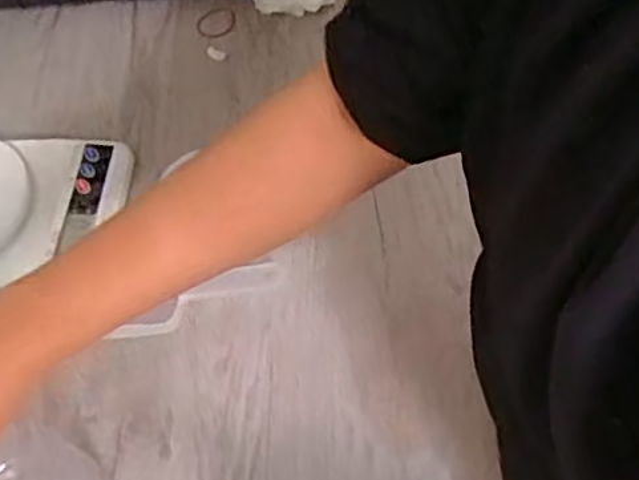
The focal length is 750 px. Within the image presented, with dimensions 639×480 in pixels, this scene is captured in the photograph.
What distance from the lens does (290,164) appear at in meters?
0.355

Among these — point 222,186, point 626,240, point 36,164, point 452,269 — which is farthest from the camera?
point 36,164

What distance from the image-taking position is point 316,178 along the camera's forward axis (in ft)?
1.192

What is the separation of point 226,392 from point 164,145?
8.77 inches

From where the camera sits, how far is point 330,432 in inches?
20.13

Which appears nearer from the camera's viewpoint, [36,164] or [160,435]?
[160,435]

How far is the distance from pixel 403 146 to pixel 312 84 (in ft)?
0.178

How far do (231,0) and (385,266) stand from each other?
1.020 feet

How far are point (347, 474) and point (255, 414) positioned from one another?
0.075 m

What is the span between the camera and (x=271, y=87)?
0.664 meters

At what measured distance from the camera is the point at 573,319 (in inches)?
8.94

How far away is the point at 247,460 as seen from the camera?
516mm

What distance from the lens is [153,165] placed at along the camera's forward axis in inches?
24.49

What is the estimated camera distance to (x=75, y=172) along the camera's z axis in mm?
612

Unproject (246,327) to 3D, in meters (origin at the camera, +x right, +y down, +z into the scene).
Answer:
(-0.051, 0.061, 0.551)

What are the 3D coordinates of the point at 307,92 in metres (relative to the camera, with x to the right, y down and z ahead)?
(-0.005, -0.071, 0.354)

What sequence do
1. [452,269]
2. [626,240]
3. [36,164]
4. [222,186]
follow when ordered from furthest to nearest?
[36,164]
[452,269]
[222,186]
[626,240]

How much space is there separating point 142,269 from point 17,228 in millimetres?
266

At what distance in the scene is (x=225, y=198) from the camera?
0.355 meters

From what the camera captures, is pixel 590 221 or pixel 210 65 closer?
pixel 590 221

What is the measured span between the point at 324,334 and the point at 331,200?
0.599 ft

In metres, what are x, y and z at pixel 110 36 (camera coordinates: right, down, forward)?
(-0.186, -0.184, 0.677)

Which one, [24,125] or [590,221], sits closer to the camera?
[590,221]
